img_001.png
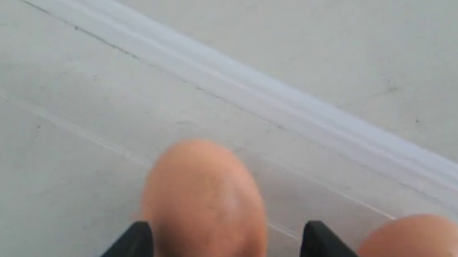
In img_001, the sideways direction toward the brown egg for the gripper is right.
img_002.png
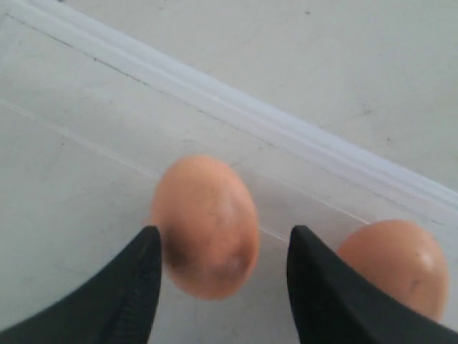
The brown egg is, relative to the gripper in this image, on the right.
